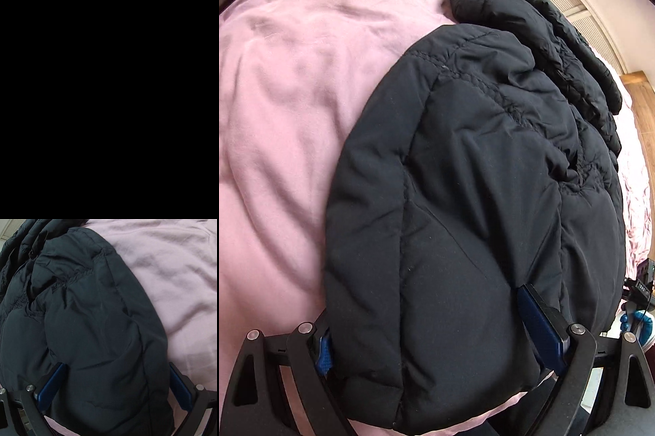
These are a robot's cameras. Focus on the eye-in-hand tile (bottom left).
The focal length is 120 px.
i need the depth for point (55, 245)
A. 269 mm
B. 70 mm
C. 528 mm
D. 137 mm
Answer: D
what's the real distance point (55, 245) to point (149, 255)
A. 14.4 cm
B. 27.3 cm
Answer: A
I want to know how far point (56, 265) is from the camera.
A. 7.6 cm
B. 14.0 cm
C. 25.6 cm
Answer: B
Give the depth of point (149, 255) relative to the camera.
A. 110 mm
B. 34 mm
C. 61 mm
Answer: A
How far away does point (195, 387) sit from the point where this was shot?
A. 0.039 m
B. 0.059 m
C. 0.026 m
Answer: B
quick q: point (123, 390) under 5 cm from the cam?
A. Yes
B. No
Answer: B
